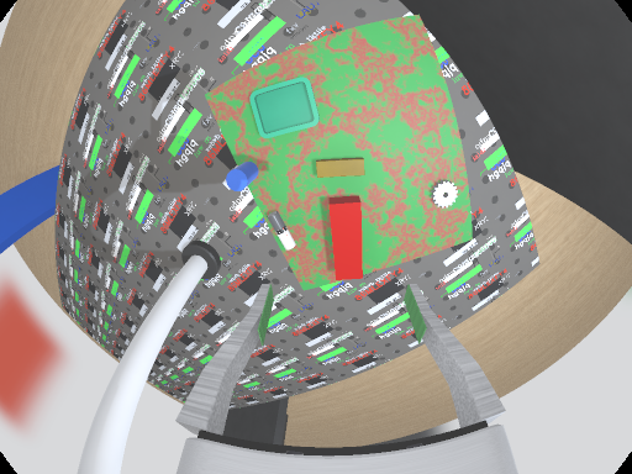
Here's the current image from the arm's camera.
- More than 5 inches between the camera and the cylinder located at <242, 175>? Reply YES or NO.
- YES.
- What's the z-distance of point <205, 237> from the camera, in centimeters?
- ~44.6 centimeters.
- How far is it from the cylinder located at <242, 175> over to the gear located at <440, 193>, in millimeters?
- ~316 millimeters.
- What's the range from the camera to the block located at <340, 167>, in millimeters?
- ~348 millimeters.
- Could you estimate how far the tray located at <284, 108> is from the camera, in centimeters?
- ~31.9 centimeters.
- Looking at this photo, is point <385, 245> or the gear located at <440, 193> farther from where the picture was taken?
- Point <385, 245>.
